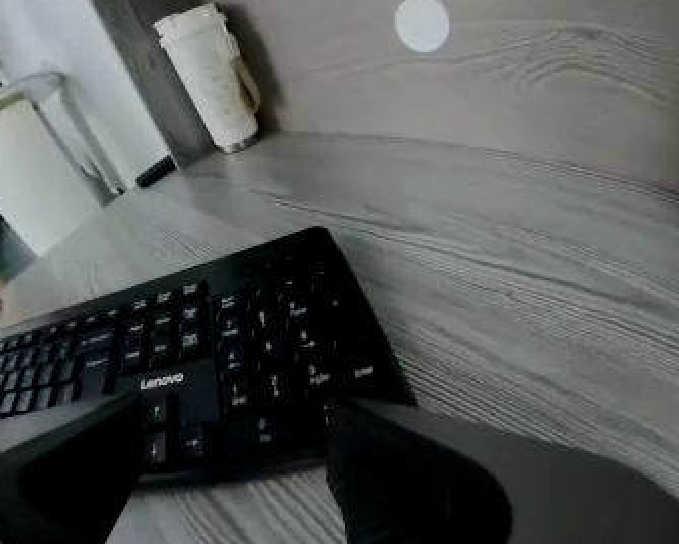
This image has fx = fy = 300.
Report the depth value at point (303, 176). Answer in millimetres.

301 mm.

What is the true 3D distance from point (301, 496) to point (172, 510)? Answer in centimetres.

6.1 cm.

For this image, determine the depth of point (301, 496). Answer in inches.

4.6 in.

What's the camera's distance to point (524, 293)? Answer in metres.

0.170 m.

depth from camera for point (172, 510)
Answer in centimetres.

11.0 cm.

